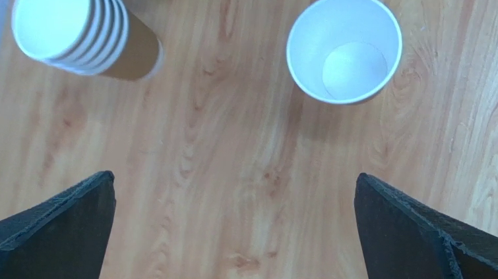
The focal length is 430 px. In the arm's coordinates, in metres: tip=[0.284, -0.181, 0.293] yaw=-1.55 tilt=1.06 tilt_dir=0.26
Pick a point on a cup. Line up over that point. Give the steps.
Cup: pixel (343, 43)
Going straight down, the gripper lands at: (355, 192)
Offset right in the image ≈ -0.005 m
Offset up in the image ≈ 0.145 m
Image right, in the arm's axes = (cos(yaw), sin(yaw)) = (cos(-1.55), sin(-1.55)) = (0.021, -1.000)
Image up, in the arm's axes = (-sin(yaw), cos(yaw)) = (1.000, 0.021)
Move = offset right · image right + offset up · image up = -0.005 · (0.021, -1.000) + 0.145 · (1.000, 0.021) = (0.145, 0.008) m
Goal = tip + move = (0.284, -0.181) + (0.145, 0.008) = (0.429, -0.173) m
Length of the move = √(0.145² + 0.008²) = 0.145 m
Lined up already (within 0.02 m)? 0.145 ≥ 0.02, so no
